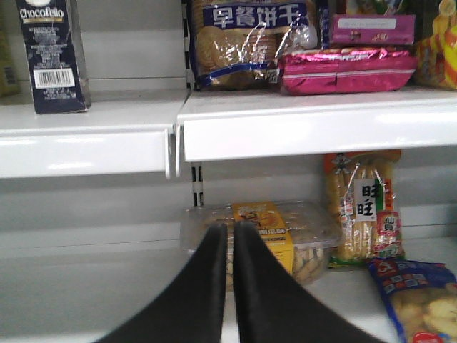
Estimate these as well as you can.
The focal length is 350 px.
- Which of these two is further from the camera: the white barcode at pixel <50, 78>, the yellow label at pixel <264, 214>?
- It's the yellow label.
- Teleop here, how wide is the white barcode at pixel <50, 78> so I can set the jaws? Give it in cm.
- I'd say 1.5 centimeters.
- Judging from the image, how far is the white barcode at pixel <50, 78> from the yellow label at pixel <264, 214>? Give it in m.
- Somewhere around 0.376 meters.
